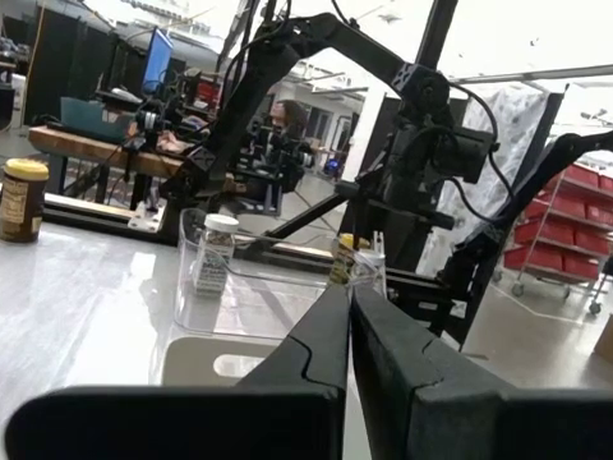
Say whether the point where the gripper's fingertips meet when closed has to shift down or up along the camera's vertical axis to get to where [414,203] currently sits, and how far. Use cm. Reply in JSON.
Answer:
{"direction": "up", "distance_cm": 5.8}

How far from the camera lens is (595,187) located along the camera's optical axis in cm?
375.8

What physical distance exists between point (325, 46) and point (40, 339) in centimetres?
52.7

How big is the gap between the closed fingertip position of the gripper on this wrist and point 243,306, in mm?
489

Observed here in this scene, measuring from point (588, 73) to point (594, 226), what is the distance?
1.426 metres

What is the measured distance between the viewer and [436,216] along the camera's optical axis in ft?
2.023

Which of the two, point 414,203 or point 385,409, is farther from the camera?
point 414,203

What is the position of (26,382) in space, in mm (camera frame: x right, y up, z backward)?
(-226, -123, -334)

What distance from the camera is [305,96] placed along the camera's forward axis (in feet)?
15.189

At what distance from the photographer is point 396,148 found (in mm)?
599

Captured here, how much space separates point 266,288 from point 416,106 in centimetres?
35.6

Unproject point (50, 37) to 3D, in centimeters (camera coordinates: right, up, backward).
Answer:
(-285.5, 214.4, -463.7)

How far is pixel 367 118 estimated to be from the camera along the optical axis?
4340 millimetres

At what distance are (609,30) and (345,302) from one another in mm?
4658

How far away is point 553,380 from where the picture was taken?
8.457 feet

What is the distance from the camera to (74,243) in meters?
0.625

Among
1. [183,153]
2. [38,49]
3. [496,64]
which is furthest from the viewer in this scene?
[38,49]

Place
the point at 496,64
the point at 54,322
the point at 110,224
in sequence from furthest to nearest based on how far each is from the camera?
1. the point at 496,64
2. the point at 110,224
3. the point at 54,322

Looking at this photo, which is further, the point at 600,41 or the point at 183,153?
the point at 600,41

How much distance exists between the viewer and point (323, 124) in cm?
464.9

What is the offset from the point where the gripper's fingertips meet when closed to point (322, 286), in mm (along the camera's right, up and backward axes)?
(17, -82, -635)

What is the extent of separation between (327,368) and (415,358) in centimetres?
1.5

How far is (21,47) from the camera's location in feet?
15.493

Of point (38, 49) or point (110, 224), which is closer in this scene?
point (110, 224)

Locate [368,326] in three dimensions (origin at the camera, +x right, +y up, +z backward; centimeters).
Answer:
(1.2, -1.9, -8.1)

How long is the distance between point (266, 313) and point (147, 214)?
0.371m

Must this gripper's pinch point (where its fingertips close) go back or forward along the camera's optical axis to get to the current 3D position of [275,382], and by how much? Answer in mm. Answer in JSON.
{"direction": "back", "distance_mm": 51}
